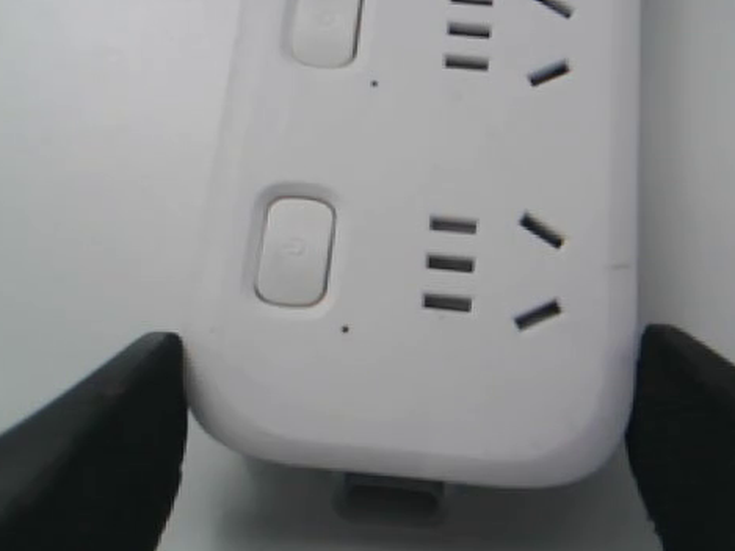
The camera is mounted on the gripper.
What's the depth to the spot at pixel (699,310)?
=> 6 in
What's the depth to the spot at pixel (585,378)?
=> 4 in
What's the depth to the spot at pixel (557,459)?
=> 4 in
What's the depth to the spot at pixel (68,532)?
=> 3 in
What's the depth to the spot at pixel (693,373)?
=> 4 in
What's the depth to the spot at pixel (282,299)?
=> 4 in
